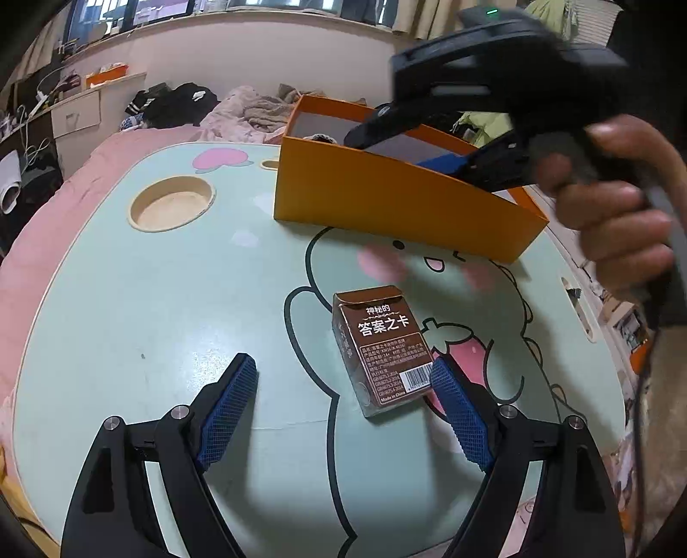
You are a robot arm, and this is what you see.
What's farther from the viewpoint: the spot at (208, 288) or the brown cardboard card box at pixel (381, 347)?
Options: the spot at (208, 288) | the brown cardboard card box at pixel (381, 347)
the spot at (208, 288)
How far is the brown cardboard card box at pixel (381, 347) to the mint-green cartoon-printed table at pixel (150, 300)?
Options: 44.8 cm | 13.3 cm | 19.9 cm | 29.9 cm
13.3 cm
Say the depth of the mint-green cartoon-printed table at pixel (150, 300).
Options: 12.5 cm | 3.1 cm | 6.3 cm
12.5 cm
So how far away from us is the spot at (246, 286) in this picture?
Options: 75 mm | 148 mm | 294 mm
148 mm
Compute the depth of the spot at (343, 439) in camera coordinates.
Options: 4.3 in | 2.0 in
4.3 in
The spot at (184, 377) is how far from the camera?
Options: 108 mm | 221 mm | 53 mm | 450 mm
108 mm
